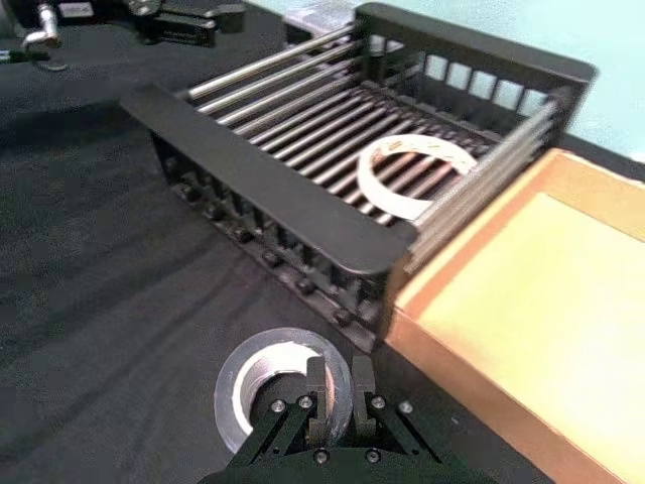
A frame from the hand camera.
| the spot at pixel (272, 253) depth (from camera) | 262 millimetres |
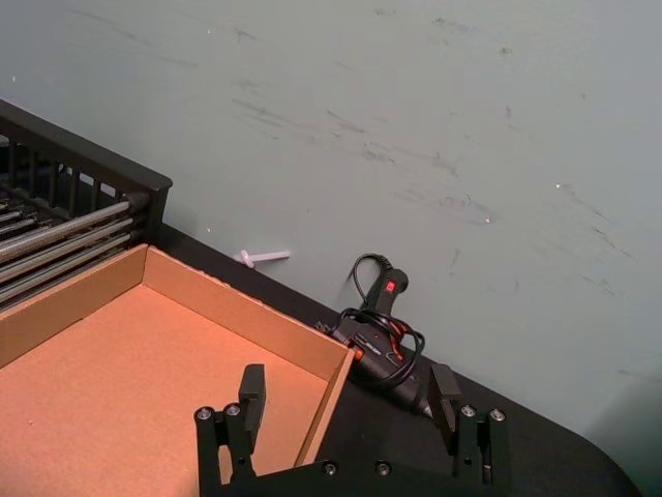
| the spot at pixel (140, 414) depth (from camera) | 257 millimetres |
